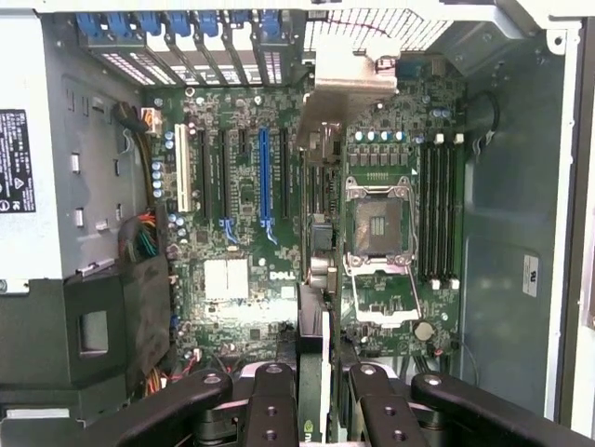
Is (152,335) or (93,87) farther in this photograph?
(152,335)

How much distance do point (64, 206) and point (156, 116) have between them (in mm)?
148

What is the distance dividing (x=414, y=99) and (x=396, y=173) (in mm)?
77

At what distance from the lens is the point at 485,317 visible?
34.3cm

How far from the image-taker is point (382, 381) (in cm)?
10.0

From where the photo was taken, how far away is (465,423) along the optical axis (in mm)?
89

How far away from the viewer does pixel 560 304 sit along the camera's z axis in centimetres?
23.9

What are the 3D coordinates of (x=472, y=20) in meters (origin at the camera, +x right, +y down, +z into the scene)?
(0.114, -0.135, 0.235)

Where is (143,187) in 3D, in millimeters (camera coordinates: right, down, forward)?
(-155, -41, 369)

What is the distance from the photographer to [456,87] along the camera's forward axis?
0.370m

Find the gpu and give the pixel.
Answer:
[316, 241]

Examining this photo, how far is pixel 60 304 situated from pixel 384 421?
23.5 centimetres

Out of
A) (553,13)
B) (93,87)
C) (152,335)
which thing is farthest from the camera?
(152,335)

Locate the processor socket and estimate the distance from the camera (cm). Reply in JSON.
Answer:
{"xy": [378, 224], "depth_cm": 38.1}

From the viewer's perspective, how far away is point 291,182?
0.375m

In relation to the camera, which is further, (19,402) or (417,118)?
(417,118)

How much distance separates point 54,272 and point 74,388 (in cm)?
8.2

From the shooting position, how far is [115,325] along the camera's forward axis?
264 mm

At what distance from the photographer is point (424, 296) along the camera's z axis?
39.0 cm
